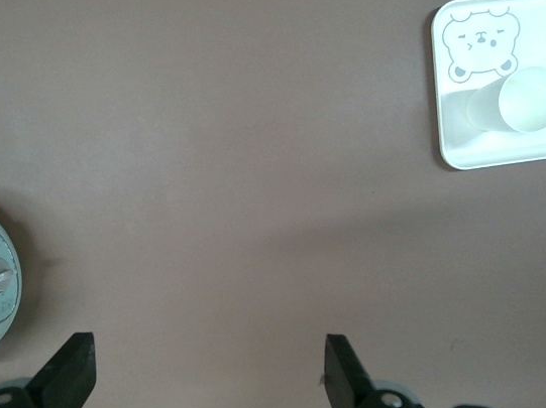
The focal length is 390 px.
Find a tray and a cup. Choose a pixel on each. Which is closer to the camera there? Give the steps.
Tray: pixel (489, 36), depth ~ 51.7 cm
Cup: pixel (517, 103), depth ~ 45.4 cm
Comparison: 45.4 < 51.7
Closer to the camera: cup
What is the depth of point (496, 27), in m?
0.52
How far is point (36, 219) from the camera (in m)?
0.54
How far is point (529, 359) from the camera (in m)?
0.57
